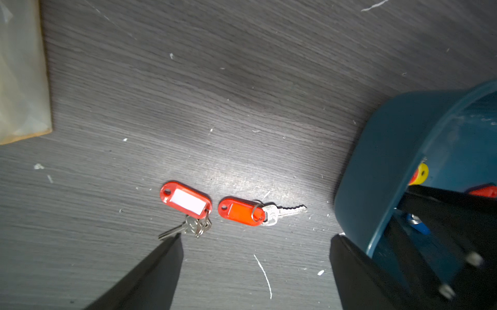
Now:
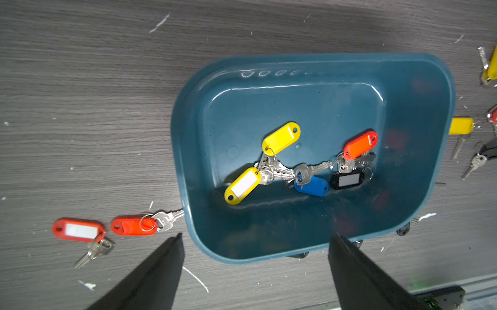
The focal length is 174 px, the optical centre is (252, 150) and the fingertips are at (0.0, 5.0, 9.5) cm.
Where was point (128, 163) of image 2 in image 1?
[268, 143]
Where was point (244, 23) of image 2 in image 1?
[446, 36]
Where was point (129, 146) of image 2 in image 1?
[279, 125]
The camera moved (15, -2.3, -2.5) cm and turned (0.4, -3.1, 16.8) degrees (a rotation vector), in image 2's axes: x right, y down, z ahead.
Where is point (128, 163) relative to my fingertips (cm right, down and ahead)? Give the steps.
In image 1: (268, 143)
Lens distortion: small
With the camera's turn undone = (268, 143) rotated by (-0.4, 3.1, -16.8) degrees = (275, 138)
Parallax in x = 275 - 128 = 147 px
Pixels from centre = 275 - 252 = 23 px
Depth = (focal length × move right - pixels from centre × move ahead) / parallax = (174 × 15 - 23 × (-2.5)) / 147 = (2610 - (-57.5)) / 147 = 2667.5 / 147 = 18.1 cm
Right of the camera = (x - centre x) × depth / focal length = (128 - 252) × 18.1 / 174 = -12.9 cm
Down from the camera = (y - centre y) × depth / focal length = (163 - 150) × 18.1 / 174 = 1.4 cm
From the fingertips = (right, down, depth) - fingertips = (-12.9, 1.4, 18.1) - (0.0, 5.0, 9.5) = (-12.9, -3.6, 8.6) cm
Is that point where the fingertips would close? no
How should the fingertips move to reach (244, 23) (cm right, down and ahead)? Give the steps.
In image 1: (446, 36)
Lens distortion: small
With the camera's turn undone = (446, 36) rotated by (-0.4, 3.1, -16.8) degrees = (423, -24)
Parallax in x = 423 - 244 = 179 px
Pixels from centre = 423 - 252 = 171 px
Depth = (focal length × move right - pixels from centre × move ahead) / parallax = (174 × 15 - 171 × (-2.5)) / 179 = (2610 - (-427.5)) / 179 = 3037.5 / 179 = 17.0 cm
Right of the camera ≈ -0.8 cm
Down from the camera ≈ -11.7 cm
From the fingertips = (right, down, depth) - fingertips = (-0.8, -11.7, 17.0) - (0.0, 5.0, 9.5) = (-0.8, -16.7, 7.5) cm
Is that point where the fingertips would close? no
